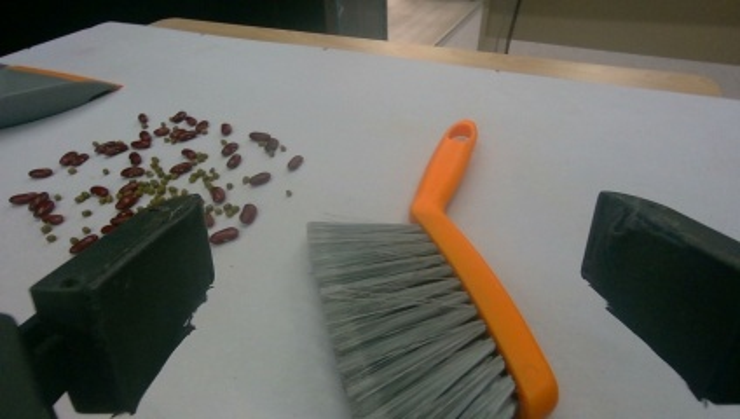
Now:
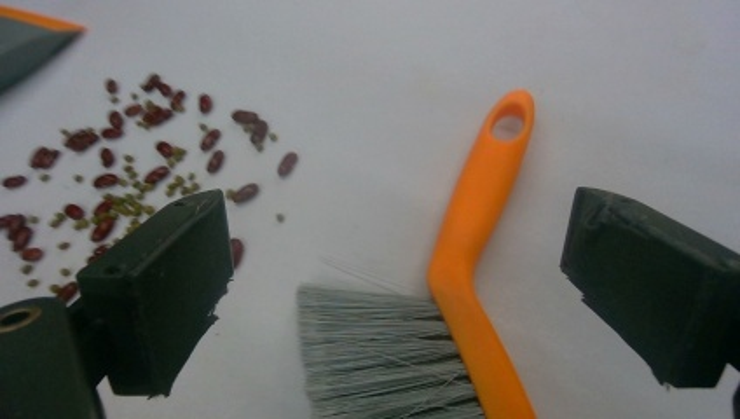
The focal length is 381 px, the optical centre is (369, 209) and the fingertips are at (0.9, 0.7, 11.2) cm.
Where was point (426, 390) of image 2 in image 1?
[421, 286]
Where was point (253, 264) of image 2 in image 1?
[266, 221]
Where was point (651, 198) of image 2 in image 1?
[564, 181]
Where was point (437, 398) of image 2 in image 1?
[430, 291]
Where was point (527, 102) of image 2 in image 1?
[472, 125]
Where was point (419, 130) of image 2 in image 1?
[396, 145]
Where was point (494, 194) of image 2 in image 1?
[455, 168]
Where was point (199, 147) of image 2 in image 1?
[220, 153]
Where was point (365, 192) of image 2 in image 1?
[358, 178]
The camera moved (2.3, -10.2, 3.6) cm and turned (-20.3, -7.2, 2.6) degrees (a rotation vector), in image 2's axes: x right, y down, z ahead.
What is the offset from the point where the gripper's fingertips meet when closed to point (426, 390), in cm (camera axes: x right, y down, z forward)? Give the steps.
Same point in image 1: (421, 286)
Lens distortion: small
Without the rotation = (421, 286) rotated by (20.3, 7.2, -2.6) degrees = (471, 146)
Disparity in y = 146 - 390 = -244 px
Pixels from centre = 146 - 209 = -63 px
Depth = (focal length * move down - pixels from centre * move ahead) / disparity = (381 * (-10.2) - (-63) * 3.6) / (-244) = (-3886.2 - (-226.8)) / (-244) = -3659.4 / (-244) = 15.0 cm
Right of the camera = (x - centre x) * depth / focal length = (426 - 369) * 15.0 / 381 = 2.2 cm
Down from the camera = (y - centre y) * depth / focal length = (390 - 209) * 15.0 / 381 = 7.1 cm
Offset = (right, down, depth) - fingertips = (2.2, 7.1, 15.0) - (0.9, 0.7, 11.2) = (1.3, 6.4, 3.8) cm
Between the fingers? no
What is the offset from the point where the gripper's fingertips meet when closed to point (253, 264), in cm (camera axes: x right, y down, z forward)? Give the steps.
Same point in image 1: (266, 221)
Lens distortion: small
Without the rotation = (266, 221) rotated by (20.3, 7.2, -2.6) degrees = (310, 87)
Disparity in y = 87 - 264 = -177 px
Pixels from centre = 87 - 209 = -122 px
Depth = (focal length * move down - pixels from centre * move ahead) / disparity = (381 * (-10.2) - (-122) * 3.6) / (-177) = (-3886.2 - (-439.2)) / (-177) = -3447 / (-177) = 19.5 cm
Right of the camera = (x - centre x) * depth / focal length = (253 - 369) * 19.5 / 381 = -5.9 cm
Down from the camera = (y - centre y) * depth / focal length = (264 - 209) * 19.5 / 381 = 2.8 cm
Offset = (right, down, depth) - fingertips = (-5.9, 2.8, 19.5) - (0.9, 0.7, 11.2) = (-6.8, 2.1, 8.3) cm
Between the fingers? no
